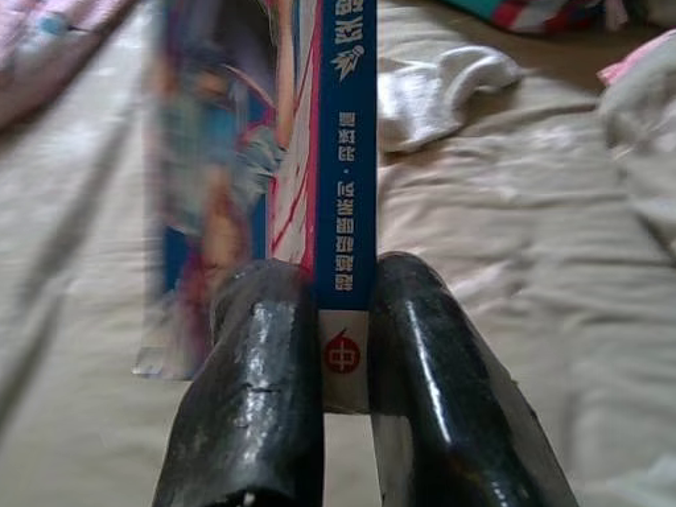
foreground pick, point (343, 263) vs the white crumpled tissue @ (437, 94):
Point (343, 263)
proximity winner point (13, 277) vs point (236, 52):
Point (236, 52)
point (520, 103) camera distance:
0.617 m
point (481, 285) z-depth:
0.457 m
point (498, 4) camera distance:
0.661 m
